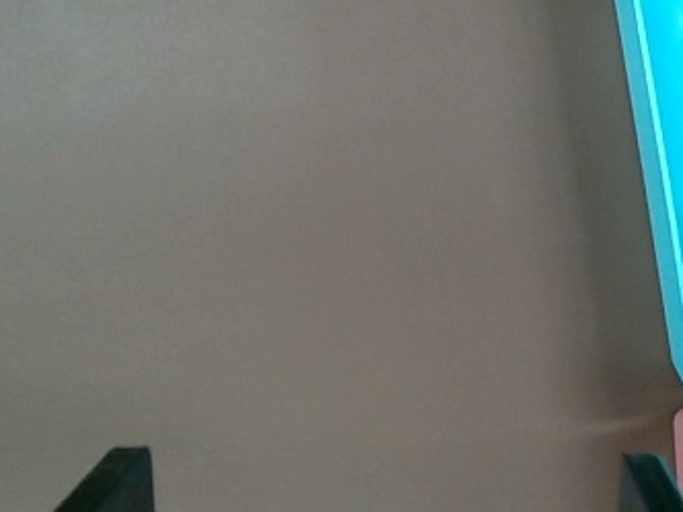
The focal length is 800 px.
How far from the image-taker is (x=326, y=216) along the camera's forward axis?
0.604 m

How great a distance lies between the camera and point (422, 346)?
61.0 cm

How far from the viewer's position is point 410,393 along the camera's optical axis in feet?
2.027

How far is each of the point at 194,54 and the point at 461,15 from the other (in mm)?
200

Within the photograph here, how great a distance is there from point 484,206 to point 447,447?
188 mm

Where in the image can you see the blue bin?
(646, 200)

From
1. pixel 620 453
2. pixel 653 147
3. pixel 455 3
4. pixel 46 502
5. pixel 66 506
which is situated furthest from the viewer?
pixel 46 502

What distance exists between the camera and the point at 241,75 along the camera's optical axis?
1.953 ft

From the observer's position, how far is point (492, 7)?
56.0cm

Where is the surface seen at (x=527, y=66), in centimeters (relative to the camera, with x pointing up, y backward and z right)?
(13.9, -56.4, 13.6)

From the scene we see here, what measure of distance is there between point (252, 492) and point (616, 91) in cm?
41.4

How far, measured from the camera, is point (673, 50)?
54.7cm

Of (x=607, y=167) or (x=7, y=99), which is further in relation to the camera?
(x=7, y=99)

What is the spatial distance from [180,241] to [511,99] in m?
0.271

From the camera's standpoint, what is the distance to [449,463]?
0.623m

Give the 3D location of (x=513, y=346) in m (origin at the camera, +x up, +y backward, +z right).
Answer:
(-0.068, -0.600, 0.130)

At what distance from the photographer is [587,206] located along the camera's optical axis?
0.575m
